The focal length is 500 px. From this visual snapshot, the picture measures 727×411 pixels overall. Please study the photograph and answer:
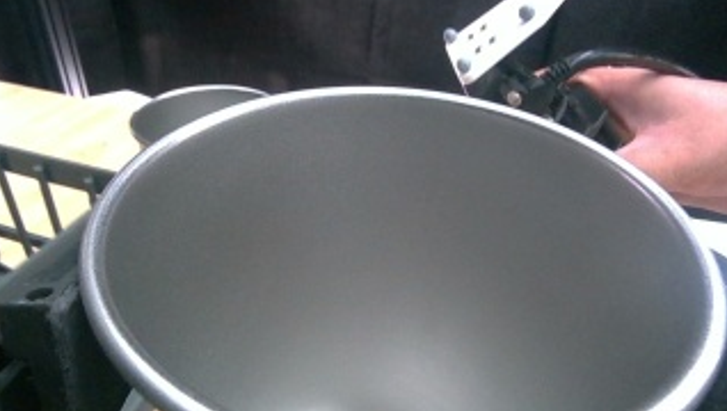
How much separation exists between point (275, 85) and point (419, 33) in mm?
383

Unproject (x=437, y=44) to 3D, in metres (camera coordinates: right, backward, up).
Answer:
(0.156, -1.074, 0.343)

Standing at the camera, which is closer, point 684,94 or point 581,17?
point 684,94

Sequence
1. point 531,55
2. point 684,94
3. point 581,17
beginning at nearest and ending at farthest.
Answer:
point 684,94 → point 581,17 → point 531,55

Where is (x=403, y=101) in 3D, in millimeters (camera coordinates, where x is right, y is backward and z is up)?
(8, -102, 21)

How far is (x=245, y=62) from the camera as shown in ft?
4.042

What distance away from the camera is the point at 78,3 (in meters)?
1.205

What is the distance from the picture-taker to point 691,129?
0.727 ft

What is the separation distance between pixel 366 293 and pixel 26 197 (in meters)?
0.294

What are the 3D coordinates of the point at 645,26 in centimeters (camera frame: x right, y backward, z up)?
(51.4, -94.8, 32.8)

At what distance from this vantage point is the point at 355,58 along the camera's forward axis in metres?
1.139

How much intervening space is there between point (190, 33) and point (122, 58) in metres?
0.272

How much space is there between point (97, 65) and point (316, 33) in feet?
2.128

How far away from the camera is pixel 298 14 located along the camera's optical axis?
1129 millimetres

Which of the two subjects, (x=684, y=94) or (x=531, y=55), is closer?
(x=684, y=94)

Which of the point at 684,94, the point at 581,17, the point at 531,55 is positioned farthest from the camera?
the point at 531,55

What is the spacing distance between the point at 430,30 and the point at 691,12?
0.460 meters

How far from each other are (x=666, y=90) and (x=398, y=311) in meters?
0.185

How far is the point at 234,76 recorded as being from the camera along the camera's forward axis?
1.265m

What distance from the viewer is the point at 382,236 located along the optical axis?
0.360 feet

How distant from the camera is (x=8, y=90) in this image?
428 millimetres

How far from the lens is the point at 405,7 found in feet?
3.472
